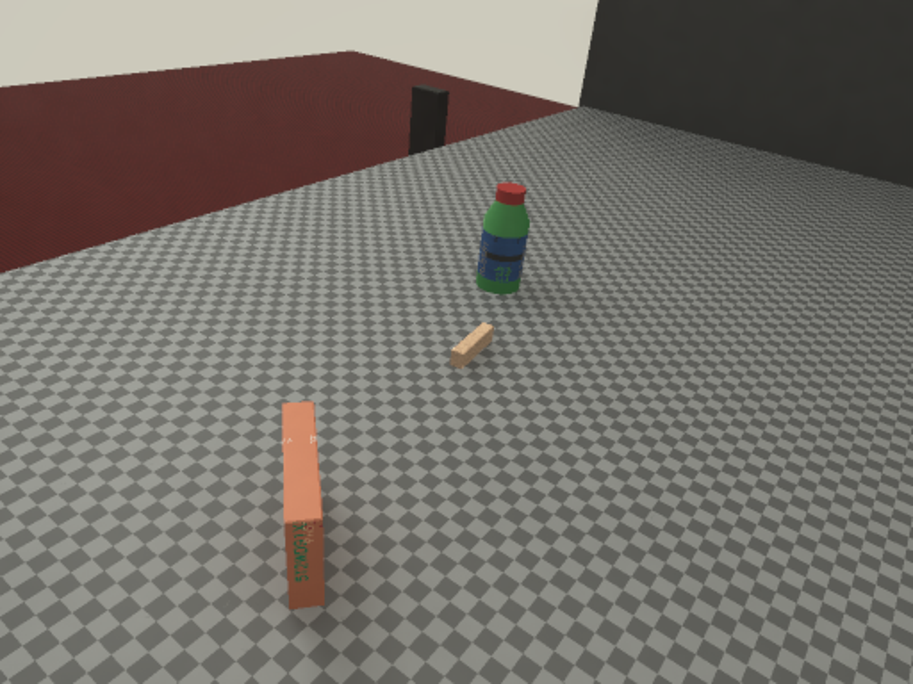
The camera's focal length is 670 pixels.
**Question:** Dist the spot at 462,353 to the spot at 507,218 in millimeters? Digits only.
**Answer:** 170

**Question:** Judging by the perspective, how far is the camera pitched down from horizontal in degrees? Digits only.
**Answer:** 32

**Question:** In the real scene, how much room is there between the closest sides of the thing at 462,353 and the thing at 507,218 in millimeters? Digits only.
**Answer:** 92

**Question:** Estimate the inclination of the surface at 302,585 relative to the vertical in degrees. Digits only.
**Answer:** 0

